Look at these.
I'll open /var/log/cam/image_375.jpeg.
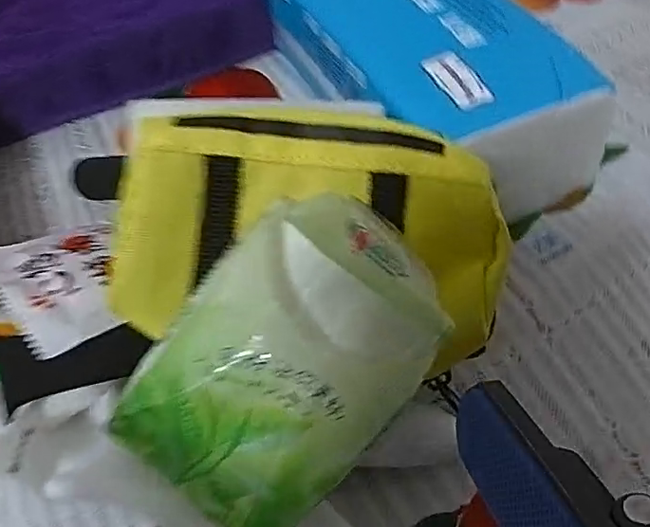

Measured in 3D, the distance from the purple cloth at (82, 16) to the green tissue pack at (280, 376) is 12.8 in.
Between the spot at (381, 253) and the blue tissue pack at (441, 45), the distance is 4.4 in.
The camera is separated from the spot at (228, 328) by 5.1 in.
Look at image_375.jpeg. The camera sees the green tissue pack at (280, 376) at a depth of 5.0 in.
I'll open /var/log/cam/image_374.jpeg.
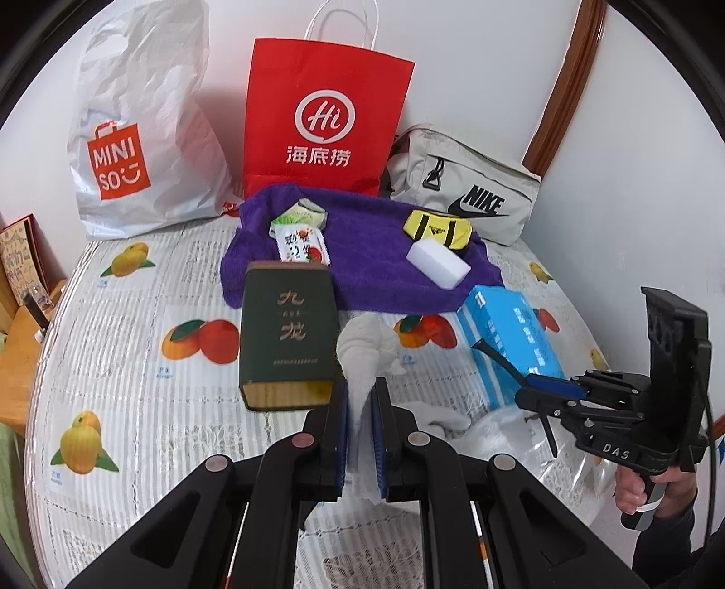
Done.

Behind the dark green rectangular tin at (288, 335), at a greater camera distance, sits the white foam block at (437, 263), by 6.3 in.
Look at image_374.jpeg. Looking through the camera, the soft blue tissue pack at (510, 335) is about 10.5 in away.
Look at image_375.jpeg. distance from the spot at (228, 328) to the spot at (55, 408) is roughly 2.2 in
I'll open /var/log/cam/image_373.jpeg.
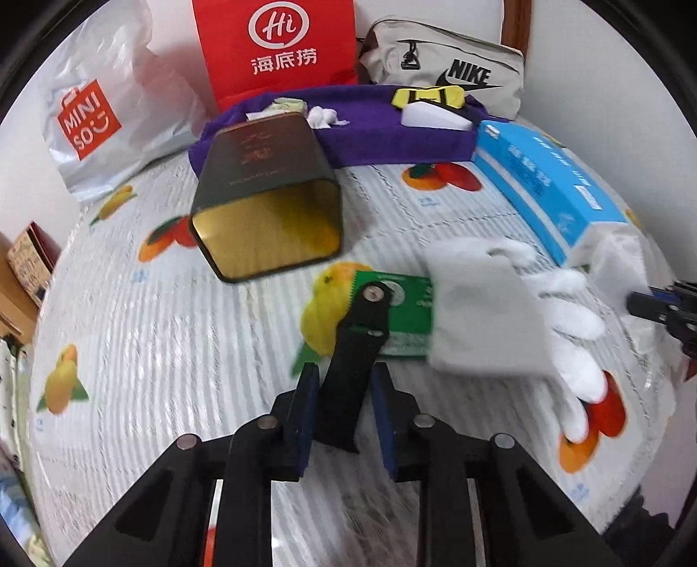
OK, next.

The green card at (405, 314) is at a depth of 5.6 in.
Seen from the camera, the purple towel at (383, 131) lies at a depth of 8.0 in.
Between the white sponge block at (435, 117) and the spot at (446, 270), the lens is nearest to the spot at (446, 270).
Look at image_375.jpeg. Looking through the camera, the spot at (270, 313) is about 5.0 in away.
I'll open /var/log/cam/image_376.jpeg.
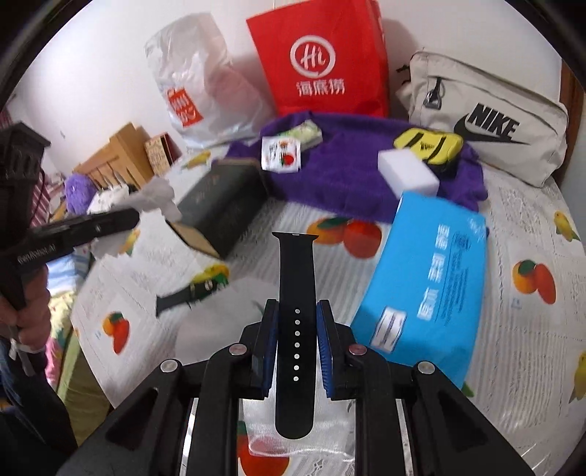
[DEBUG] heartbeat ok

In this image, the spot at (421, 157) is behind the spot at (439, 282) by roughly 5.2 in.
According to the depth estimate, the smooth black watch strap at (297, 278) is 5.3 in from the camera.
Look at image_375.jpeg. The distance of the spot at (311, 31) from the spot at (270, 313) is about 6.2 in.
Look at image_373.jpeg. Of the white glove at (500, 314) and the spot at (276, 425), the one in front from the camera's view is the spot at (276, 425).
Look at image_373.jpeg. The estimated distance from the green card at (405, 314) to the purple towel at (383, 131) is 6.8 in.
